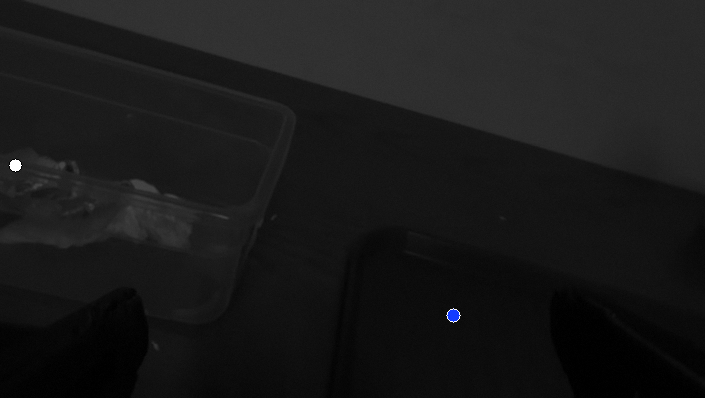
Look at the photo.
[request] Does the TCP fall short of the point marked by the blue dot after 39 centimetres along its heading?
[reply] No.
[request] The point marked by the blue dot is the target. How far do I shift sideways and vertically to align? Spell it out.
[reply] Right eight centimetres; down eighteen centimetres.
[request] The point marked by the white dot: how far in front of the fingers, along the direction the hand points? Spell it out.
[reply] Eleven centimetres.
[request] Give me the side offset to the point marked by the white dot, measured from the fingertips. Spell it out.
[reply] Left sixteen centimetres.
